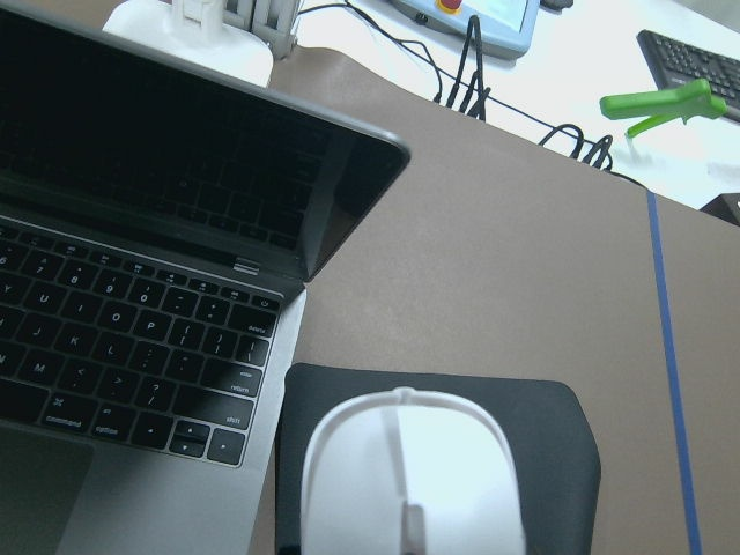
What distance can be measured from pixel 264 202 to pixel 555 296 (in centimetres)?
27.6

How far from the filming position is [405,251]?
1.300ft

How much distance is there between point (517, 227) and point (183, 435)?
0.990 feet

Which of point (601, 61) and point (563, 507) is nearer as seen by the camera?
point (563, 507)

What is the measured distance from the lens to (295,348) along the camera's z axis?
0.331 m

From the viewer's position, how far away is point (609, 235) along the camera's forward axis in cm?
47.8

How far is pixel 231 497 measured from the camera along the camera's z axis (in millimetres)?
275

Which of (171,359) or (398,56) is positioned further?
(398,56)

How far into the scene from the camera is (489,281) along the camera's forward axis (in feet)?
1.338

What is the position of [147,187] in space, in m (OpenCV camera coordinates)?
(-0.101, -0.042, 0.244)

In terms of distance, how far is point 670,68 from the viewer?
86.1 cm

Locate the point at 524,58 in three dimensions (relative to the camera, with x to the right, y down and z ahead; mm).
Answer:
(221, -317, 768)

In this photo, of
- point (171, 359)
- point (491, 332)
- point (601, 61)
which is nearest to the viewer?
point (171, 359)

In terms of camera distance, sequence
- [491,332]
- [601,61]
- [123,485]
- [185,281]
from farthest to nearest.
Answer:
[601,61] > [491,332] > [185,281] > [123,485]

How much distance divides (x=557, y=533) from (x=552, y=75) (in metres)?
0.646

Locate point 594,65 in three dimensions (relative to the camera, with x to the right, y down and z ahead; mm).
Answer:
(345, -329, 821)

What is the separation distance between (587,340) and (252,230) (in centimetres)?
27.5

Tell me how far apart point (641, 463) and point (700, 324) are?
0.156 m

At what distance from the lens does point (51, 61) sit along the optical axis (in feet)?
0.509

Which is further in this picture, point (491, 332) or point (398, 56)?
point (398, 56)

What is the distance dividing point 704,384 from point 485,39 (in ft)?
1.670

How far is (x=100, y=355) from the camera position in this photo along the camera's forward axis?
28.8 cm

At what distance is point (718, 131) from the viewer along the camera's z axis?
843 mm
